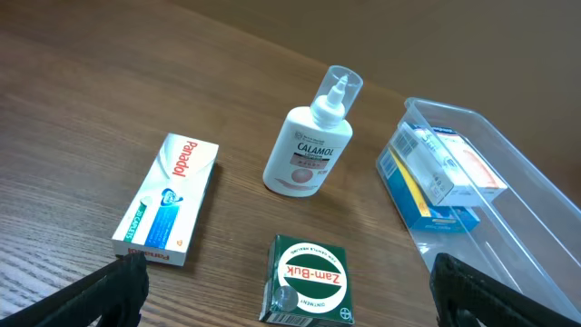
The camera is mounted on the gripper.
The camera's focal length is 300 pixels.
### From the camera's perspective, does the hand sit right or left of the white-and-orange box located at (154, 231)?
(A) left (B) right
(B)

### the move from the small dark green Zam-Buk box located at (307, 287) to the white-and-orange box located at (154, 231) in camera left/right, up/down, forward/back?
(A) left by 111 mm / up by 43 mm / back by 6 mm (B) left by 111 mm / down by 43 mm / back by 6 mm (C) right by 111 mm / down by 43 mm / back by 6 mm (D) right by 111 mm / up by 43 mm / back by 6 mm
(A)

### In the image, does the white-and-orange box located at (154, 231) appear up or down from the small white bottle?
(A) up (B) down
(B)

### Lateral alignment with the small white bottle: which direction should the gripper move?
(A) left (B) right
(B)

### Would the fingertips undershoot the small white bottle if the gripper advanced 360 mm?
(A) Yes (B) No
(B)

